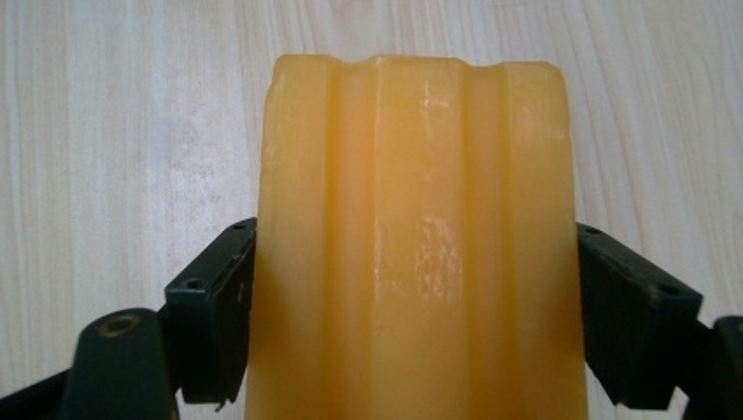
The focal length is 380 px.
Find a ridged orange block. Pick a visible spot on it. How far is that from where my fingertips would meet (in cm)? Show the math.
Where the fingertips would meet: pixel (401, 231), depth ≈ 11.2 cm
Ridged orange block: pixel (416, 315), depth ≈ 7.2 cm
Forward = object depth - fingertip depth = 7.2 - 11.2 = -4.0 cm
Right of the fingertips ≈ 0.0 cm
Down from the fingertips ≈ 1.4 cm
Distance = √(forward² + right² + down²) = √((-4.0)² + 0.0² + 1.4²) = 4.2 cm
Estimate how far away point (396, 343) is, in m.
0.071
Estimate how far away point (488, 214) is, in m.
0.078
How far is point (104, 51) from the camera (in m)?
0.186
